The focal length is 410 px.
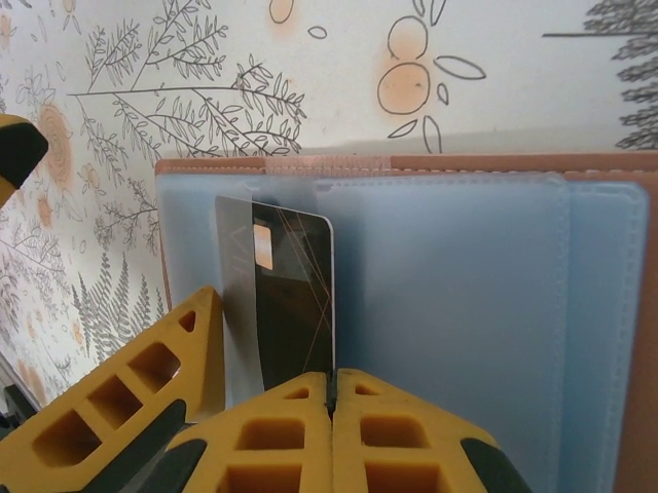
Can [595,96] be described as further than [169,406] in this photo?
No

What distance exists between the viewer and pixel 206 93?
0.429ft

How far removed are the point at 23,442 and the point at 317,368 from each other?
0.065 m

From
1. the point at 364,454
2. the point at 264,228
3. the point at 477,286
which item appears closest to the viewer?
the point at 364,454

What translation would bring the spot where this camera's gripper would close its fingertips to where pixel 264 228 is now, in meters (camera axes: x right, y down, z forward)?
(-0.017, -0.038, 0.009)

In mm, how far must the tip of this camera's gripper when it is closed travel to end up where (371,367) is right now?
14

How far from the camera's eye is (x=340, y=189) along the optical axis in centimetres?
9.7

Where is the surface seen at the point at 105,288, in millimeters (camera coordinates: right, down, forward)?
(-122, 23, 219)

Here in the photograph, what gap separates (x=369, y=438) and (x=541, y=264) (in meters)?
0.044

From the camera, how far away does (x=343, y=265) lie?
0.100m

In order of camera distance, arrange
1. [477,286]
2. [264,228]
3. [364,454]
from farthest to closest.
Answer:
[264,228], [477,286], [364,454]

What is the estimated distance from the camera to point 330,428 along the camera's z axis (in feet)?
0.222

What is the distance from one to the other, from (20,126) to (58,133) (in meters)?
0.081

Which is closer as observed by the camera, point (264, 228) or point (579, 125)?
point (579, 125)

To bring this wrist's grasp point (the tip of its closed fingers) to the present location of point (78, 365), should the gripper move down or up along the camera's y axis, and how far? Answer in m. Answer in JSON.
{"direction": "down", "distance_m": 0.049}

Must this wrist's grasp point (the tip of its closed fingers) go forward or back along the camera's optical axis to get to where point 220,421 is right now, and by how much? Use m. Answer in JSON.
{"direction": "back", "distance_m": 0.024}

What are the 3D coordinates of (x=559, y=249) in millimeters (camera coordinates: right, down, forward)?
(41, 1, 71)

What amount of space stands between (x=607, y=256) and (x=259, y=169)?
0.293ft

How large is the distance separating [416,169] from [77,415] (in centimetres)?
9.6

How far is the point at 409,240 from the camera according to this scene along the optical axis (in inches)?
3.50

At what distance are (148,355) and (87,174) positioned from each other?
138mm

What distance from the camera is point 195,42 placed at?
5.07 inches

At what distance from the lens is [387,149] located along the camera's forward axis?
0.094 m

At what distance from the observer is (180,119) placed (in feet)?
0.469

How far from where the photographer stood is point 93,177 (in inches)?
7.81

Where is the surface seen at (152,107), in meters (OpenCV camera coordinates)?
(-0.067, -0.052, 0.152)

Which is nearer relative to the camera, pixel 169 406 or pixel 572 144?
pixel 572 144
